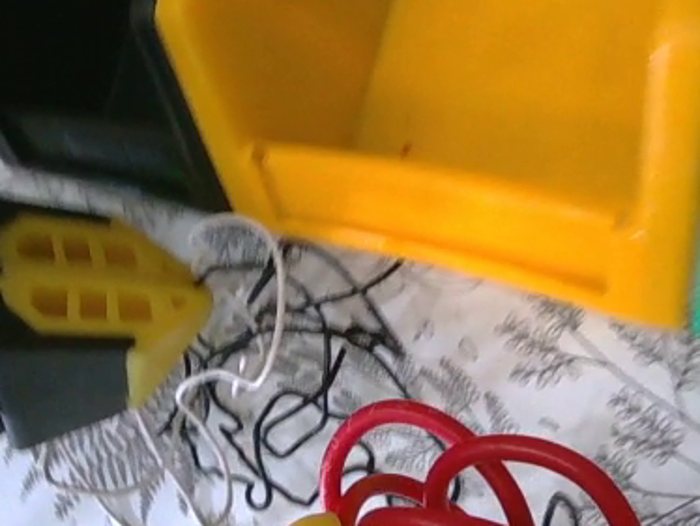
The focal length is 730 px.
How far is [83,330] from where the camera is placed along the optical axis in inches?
7.41

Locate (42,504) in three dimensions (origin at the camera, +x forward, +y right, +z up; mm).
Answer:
(276, -118, -92)

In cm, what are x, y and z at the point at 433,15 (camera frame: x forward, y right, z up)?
(22.0, 2.5, 7.4)

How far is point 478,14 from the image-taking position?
213 millimetres

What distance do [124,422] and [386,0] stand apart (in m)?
0.17

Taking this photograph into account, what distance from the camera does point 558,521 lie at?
179 millimetres

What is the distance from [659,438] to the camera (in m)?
0.17

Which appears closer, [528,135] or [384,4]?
[528,135]

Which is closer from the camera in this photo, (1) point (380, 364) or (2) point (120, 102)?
(1) point (380, 364)

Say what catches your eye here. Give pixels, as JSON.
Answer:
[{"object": "red cable", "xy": [495, 472]}]

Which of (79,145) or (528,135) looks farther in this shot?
(79,145)

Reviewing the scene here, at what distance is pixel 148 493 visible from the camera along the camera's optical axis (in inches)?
9.83

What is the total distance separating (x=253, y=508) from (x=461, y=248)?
114mm

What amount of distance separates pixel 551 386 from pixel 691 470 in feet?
0.12

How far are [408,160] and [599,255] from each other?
0.08m

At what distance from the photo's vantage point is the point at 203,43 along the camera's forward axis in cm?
17.1

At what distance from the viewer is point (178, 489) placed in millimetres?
243

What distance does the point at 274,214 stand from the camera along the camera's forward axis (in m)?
0.20
